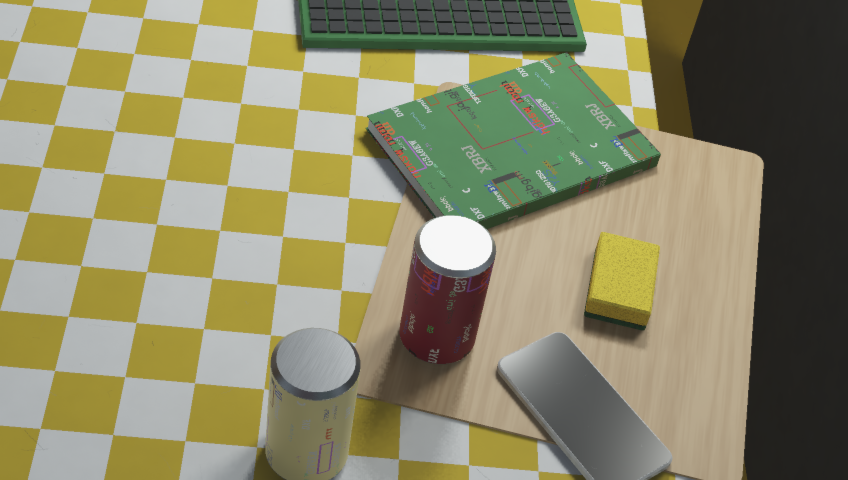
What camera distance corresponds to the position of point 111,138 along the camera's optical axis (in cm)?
131.1

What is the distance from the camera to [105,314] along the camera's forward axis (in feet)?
3.845

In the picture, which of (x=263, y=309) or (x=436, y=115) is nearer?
(x=263, y=309)

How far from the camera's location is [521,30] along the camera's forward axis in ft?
4.809

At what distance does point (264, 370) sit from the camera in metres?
1.153

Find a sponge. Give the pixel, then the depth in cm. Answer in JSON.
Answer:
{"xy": [622, 281], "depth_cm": 122.9}

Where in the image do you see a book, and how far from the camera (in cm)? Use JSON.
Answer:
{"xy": [512, 142], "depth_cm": 134.4}

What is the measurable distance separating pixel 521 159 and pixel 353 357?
379 millimetres

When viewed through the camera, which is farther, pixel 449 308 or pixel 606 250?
pixel 606 250

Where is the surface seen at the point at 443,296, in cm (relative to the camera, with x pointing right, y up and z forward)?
(1.6, -4.5, 110.5)

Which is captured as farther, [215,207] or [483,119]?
[483,119]

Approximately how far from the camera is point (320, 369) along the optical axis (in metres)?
1.009

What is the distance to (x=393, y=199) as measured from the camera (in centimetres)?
130.2

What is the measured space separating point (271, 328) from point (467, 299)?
18.2 centimetres

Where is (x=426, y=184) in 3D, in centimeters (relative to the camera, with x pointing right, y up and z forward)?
(0.2, 5.2, 129.2)

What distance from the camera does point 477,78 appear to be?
1.432 meters

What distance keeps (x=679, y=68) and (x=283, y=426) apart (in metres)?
1.823

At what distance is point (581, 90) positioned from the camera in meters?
1.408

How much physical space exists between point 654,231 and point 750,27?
1064 mm
